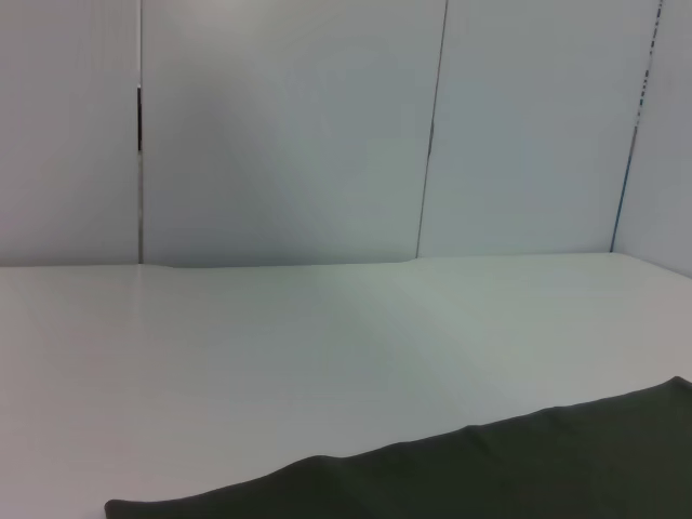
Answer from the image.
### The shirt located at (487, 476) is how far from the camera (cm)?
44.7 centimeters

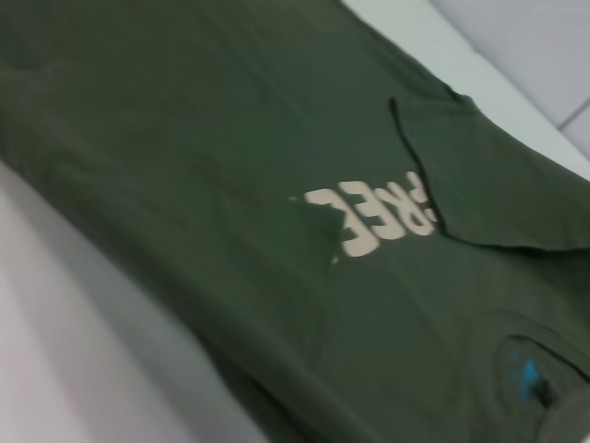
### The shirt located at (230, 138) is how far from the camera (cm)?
35.3 centimeters

